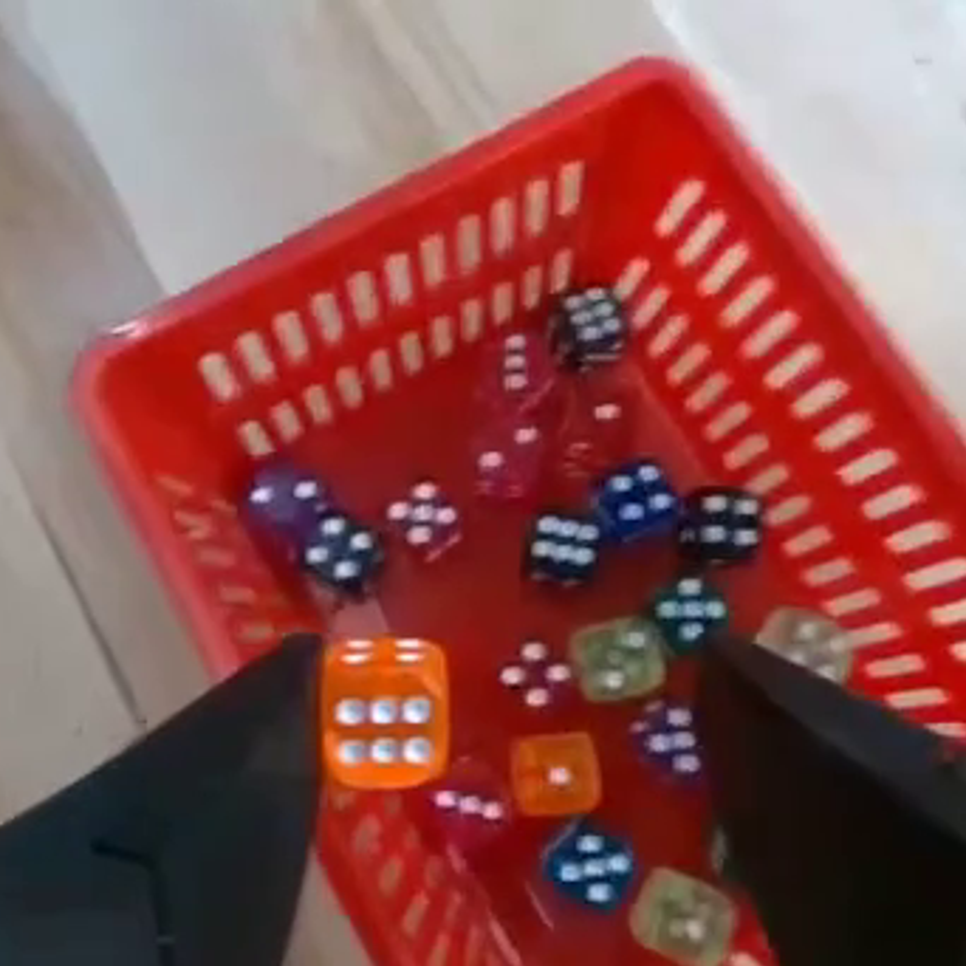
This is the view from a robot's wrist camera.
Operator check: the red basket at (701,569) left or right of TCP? right
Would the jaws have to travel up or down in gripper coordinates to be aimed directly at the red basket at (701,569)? down
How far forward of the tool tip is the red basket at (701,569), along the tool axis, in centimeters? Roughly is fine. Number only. 7
